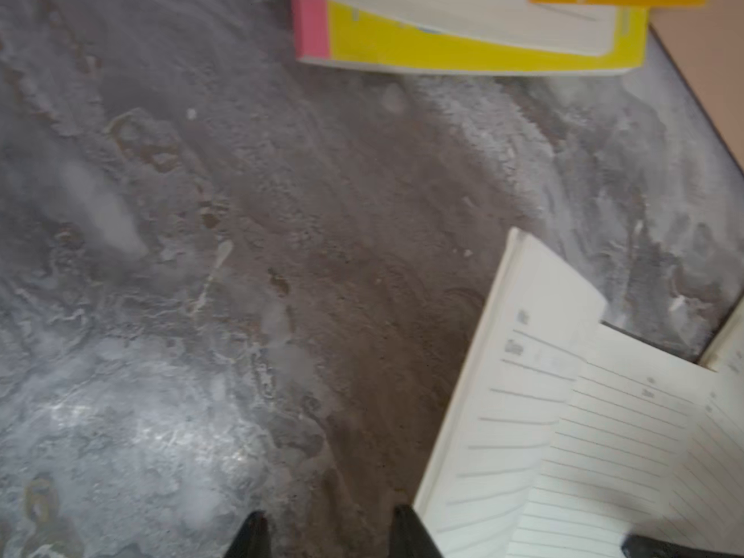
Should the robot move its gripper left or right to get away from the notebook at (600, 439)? left
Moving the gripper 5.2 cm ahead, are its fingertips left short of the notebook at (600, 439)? yes
